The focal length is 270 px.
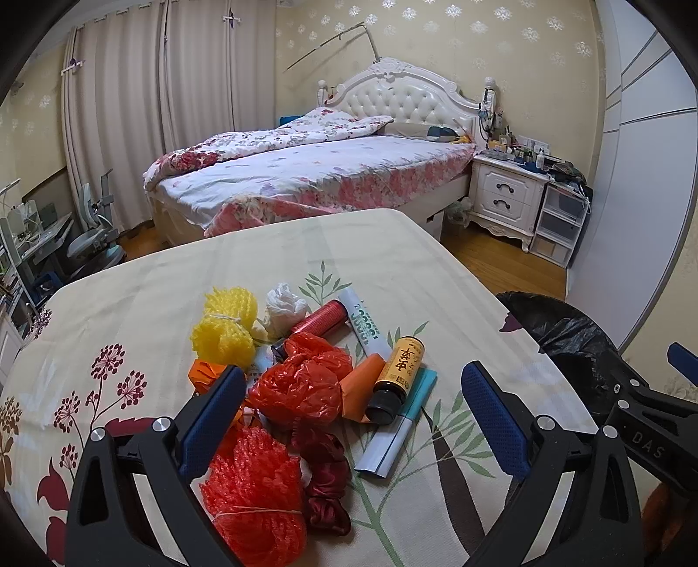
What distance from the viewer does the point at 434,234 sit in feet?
5.05

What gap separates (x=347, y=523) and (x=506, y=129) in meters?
2.30

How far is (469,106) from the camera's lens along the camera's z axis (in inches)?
62.18

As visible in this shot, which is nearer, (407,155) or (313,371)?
(313,371)

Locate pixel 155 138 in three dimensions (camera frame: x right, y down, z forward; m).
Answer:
(-1.927, -1.500, 1.739)

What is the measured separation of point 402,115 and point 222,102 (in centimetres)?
190.7

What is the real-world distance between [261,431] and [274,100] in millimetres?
3533

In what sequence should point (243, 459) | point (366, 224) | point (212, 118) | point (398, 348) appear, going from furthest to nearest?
point (212, 118) → point (366, 224) → point (398, 348) → point (243, 459)

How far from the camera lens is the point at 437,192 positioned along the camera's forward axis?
133.1 centimetres

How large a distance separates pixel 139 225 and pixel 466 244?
303.7 cm

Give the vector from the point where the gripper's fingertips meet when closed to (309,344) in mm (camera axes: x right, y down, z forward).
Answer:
(-30, 1, 55)

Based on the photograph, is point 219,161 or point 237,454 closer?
point 237,454

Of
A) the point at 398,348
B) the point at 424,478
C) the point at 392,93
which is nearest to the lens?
the point at 424,478

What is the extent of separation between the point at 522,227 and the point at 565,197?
394mm

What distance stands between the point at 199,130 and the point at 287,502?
121.81 inches

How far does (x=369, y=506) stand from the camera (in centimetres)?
12.3

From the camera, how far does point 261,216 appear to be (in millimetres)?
563

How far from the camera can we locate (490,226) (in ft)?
5.52

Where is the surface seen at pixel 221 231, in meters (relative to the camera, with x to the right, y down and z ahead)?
(-0.280, -0.132, 0.513)

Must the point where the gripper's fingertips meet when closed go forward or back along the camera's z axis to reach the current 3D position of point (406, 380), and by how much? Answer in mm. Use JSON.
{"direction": "forward", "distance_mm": 37}

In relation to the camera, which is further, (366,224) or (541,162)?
(541,162)

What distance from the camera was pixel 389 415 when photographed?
0.15m

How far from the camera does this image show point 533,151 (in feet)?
4.71

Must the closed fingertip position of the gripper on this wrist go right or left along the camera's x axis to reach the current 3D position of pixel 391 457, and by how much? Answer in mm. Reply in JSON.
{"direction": "right", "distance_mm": 24}

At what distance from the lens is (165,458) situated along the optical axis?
0.05 meters

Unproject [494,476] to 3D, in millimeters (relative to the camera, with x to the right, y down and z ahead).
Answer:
(94, 121, 128)

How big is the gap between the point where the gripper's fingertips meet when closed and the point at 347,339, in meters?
0.10
